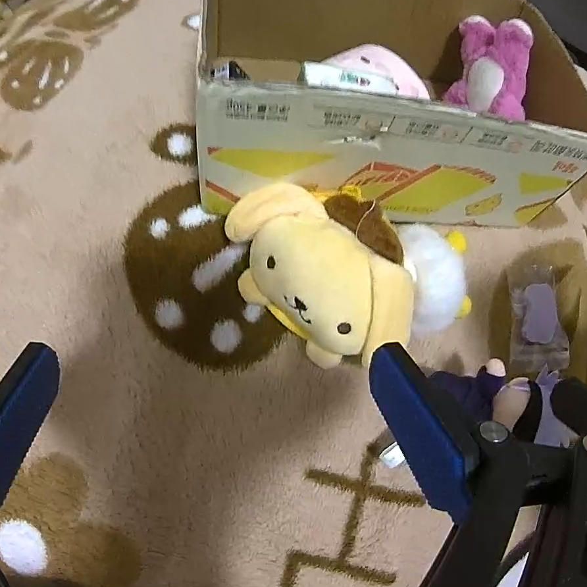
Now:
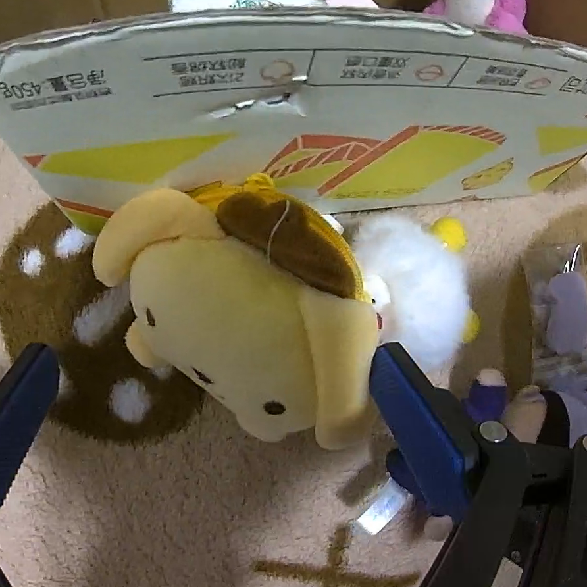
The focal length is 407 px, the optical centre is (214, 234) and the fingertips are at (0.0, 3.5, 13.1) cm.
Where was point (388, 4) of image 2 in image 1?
[428, 79]
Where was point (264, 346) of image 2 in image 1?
[345, 282]
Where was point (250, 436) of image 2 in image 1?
[314, 364]
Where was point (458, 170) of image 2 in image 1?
[462, 198]
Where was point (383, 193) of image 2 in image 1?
[412, 209]
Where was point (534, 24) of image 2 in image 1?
[529, 102]
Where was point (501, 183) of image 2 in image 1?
[493, 213]
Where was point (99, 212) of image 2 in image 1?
[227, 195]
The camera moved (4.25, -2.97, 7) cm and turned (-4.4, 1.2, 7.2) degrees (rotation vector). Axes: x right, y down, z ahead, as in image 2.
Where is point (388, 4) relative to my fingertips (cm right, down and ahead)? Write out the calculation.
Match in image 1: (428, 79)
Lens distortion: too large to triangulate
Depth by eye ≈ 21.2 cm
Right of the camera ≈ 11.1 cm
Down from the camera ≈ -14.7 cm
From the fingertips = (right, down, depth) - fingertips = (11.1, -14.7, 21.2) - (0.0, 3.5, 13.1) = (11.1, -18.2, 8.1) cm
If I closed now, would that point be between the fingertips? no
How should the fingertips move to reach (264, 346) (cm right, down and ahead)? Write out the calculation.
Match in image 1: (345, 282)
Lens distortion: small
Corrected for the turn = (345, 282) rotated by (4.4, -1.2, -7.2) degrees = (338, 234)
Shift in y = 234 - 346 = -112 px
Pixels from centre = 234 - 234 = 0 px
Depth = (focal length · move down - pixels from centre · move ahead) / shift = (407 · (-2.97) - 0 · 7) / (-112) = (-1208.79 - 0) / (-112) = -1208.79 / (-112) = 10.8 cm
Right of the camera = (x - centre x) · depth / focal length = (264 - 214) · 10.8 / 407 = 1.3 cm
Down from the camera = (y - centre y) · depth / focal length = (346 - 234) · 10.8 / 407 = 3.0 cm
From the fingertips = (right, down, depth) - fingertips = (1.3, 3.0, 10.8) - (0.0, 3.5, 13.1) = (1.3, -0.5, -2.3) cm
If I closed now, would that point be between the fingertips? yes
